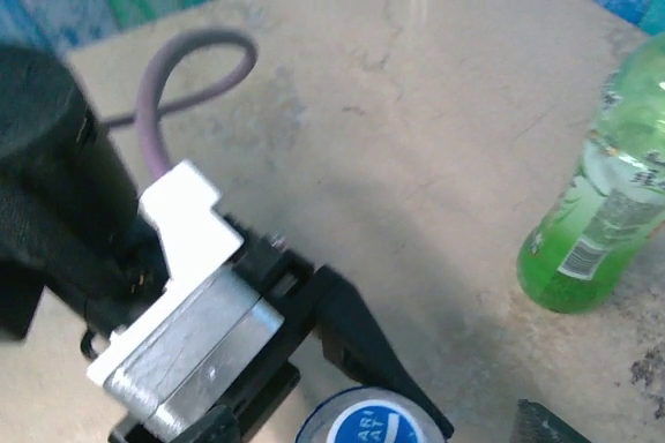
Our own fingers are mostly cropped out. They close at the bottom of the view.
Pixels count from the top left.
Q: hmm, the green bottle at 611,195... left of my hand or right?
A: Right.
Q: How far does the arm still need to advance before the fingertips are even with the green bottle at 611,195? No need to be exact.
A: 15 centimetres.
